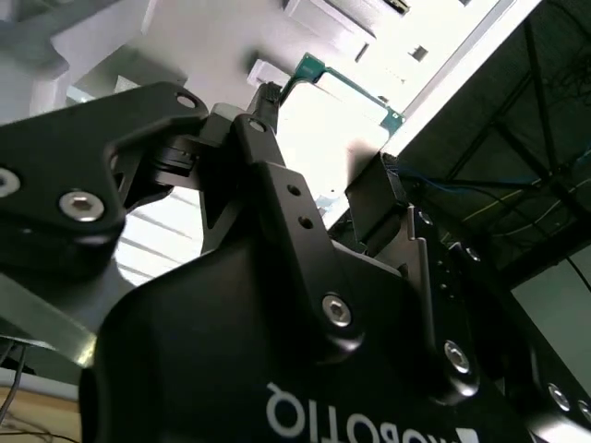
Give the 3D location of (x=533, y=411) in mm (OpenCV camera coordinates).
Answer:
(58, 46, 88)

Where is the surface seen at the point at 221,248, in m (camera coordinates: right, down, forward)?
(-0.016, 0.006, 0.081)

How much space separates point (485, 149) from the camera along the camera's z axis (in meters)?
1.204

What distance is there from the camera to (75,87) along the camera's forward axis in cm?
25.5

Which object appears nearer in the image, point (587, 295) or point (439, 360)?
point (439, 360)

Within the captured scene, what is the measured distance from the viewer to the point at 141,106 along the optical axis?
3.74 inches

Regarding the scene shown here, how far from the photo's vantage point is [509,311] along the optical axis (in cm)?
10.4

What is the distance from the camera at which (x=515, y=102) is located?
1094 mm

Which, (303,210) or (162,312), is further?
(303,210)

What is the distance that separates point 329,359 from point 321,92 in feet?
0.348

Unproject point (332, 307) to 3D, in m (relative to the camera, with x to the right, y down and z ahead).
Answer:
(0.008, 0.017, 0.071)

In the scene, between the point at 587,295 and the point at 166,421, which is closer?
the point at 166,421

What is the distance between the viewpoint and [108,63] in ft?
0.791

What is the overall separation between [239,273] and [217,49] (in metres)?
0.204

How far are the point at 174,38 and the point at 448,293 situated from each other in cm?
22.4

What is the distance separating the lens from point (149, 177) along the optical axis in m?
0.110

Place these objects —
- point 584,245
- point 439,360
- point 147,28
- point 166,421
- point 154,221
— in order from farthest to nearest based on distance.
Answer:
point 584,245
point 154,221
point 147,28
point 439,360
point 166,421

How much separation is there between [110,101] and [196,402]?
74mm

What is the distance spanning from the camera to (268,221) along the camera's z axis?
0.085 m

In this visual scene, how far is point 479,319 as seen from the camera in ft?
0.350

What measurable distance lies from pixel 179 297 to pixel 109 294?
0.043 ft

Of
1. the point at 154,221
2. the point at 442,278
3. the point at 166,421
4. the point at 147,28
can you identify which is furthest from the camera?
the point at 154,221

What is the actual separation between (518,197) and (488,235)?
198mm
